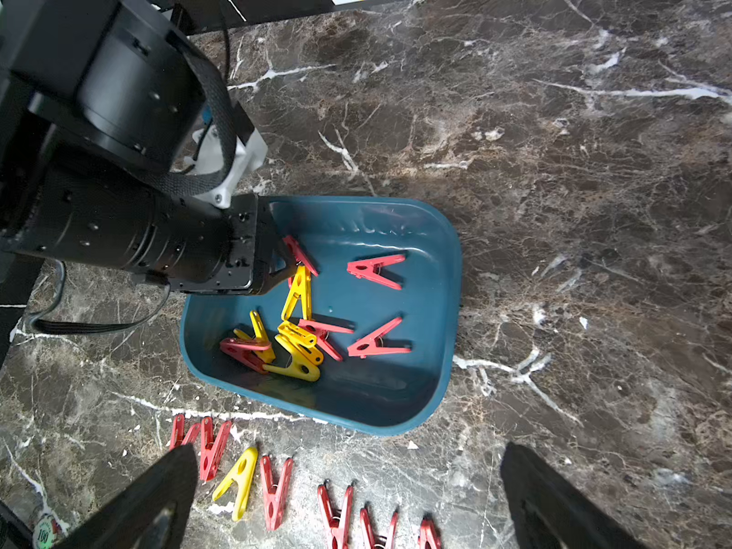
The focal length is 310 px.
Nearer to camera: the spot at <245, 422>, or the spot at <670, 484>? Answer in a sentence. Measured from the camera, the closer of the spot at <245, 422> and the spot at <670, 484> is the spot at <670, 484>.
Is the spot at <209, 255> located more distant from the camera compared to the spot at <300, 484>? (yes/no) no
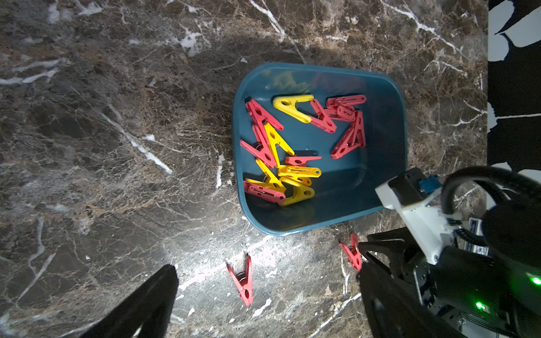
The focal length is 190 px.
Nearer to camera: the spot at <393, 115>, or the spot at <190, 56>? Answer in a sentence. Measured from the camera, the closer of the spot at <393, 115> and the spot at <190, 56> is the spot at <190, 56>.
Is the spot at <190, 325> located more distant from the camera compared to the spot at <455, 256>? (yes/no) yes
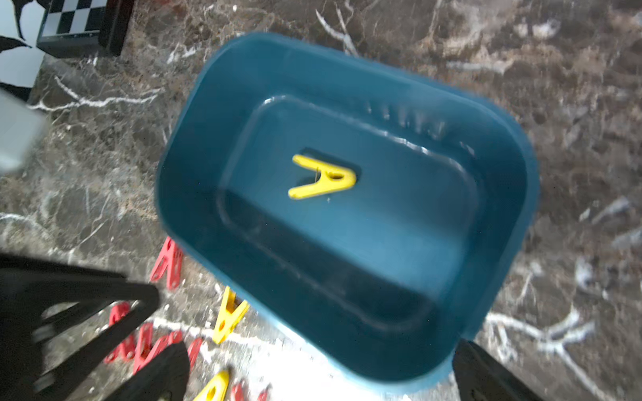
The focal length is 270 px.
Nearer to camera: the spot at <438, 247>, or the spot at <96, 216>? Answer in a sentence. Measured from the camera, the closer of the spot at <438, 247> and the spot at <96, 216> is the spot at <438, 247>.
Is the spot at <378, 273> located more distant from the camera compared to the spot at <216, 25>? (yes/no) no
